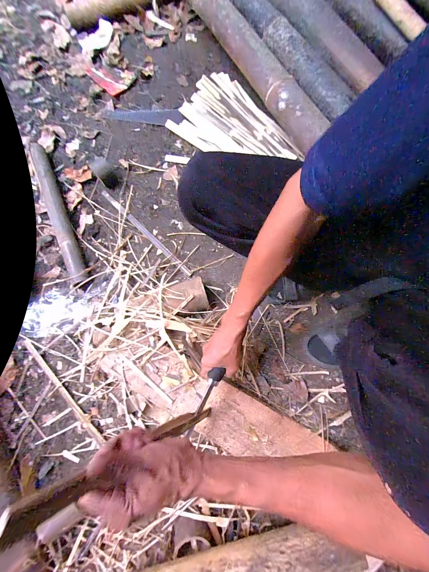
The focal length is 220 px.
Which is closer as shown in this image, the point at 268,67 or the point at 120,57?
the point at 268,67

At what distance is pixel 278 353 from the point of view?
22.41 inches

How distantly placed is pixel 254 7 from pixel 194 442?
1.218 meters

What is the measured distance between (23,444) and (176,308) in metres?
0.475

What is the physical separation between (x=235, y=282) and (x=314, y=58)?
647 millimetres

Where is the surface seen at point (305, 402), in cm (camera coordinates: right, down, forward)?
(21.4, 27.5, 53.1)

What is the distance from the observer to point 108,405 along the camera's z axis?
54.8cm

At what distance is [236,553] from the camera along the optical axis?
0.404m

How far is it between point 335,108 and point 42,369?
1.000 m

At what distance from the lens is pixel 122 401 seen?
0.533 meters

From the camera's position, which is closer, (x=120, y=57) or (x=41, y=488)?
(x=41, y=488)

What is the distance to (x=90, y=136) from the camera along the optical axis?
2.440 feet

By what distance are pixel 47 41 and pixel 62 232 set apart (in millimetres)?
860

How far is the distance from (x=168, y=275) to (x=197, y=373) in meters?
0.268

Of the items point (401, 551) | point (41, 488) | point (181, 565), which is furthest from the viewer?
point (41, 488)

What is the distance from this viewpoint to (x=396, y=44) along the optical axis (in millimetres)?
567

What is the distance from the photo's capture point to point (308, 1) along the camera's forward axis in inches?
25.25

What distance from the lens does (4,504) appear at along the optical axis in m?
0.463

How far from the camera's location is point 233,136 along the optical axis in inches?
26.68

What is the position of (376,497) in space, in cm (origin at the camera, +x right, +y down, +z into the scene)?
(16.0, 20.9, 22.1)

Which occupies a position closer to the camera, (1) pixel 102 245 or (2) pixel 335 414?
(2) pixel 335 414

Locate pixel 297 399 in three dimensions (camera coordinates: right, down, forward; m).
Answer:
(0.198, 0.270, 0.534)

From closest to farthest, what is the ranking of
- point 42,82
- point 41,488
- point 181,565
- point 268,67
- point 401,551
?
point 401,551 → point 181,565 → point 41,488 → point 268,67 → point 42,82
